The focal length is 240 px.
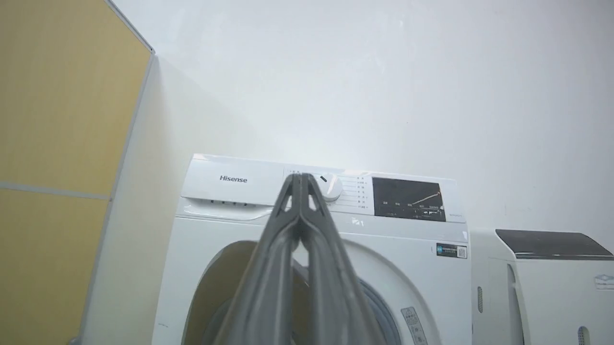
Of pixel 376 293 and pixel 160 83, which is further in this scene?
pixel 160 83

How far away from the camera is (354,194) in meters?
0.497

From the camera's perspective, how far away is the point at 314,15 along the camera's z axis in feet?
3.456

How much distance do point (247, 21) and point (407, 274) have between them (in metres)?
1.153

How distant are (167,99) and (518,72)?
150.9 cm

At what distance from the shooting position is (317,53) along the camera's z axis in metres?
1.021

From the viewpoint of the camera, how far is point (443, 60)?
0.988 m

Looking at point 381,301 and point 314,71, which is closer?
point 381,301

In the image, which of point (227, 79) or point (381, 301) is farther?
point (227, 79)

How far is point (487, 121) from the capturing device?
0.922 m

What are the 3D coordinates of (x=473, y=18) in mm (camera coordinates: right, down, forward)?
(774, -680, 1017)

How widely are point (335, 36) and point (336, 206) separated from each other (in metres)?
0.870

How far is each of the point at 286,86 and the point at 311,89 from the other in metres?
0.108

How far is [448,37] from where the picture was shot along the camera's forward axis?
39.69 inches

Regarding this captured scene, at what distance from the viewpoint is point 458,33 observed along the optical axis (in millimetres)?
1009

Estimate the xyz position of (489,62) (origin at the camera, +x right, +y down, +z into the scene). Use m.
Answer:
(0.804, -0.454, 0.973)

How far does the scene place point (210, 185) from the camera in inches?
18.67
